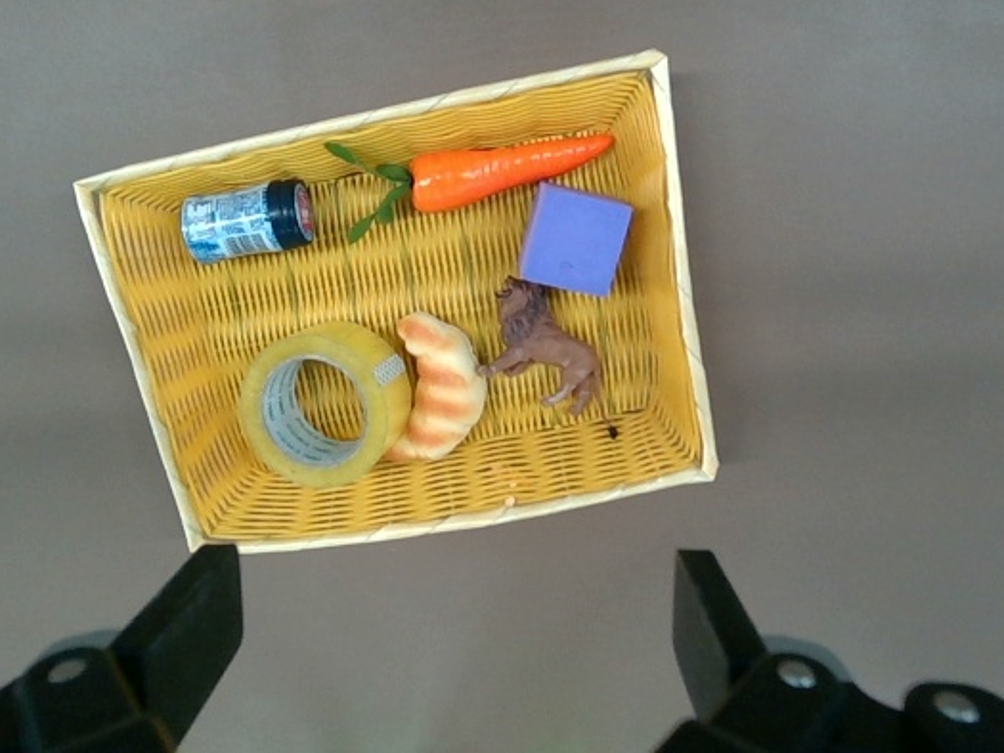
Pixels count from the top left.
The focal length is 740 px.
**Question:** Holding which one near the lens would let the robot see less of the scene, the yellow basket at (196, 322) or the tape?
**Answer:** The yellow basket.

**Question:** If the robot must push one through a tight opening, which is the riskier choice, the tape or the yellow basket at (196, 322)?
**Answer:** The yellow basket.

